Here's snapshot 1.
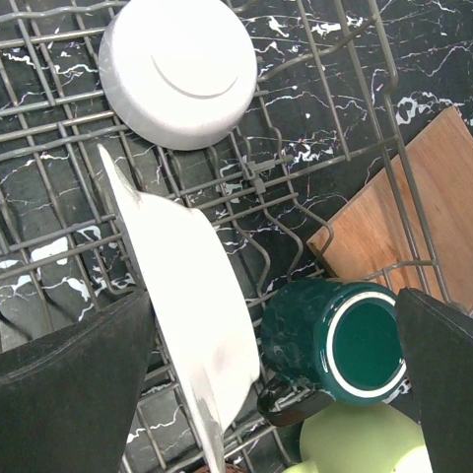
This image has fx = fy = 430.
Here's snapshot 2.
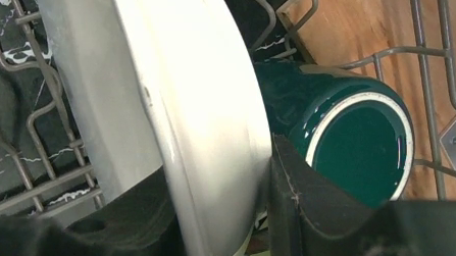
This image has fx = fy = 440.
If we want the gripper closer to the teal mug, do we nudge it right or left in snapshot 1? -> right
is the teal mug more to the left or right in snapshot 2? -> right
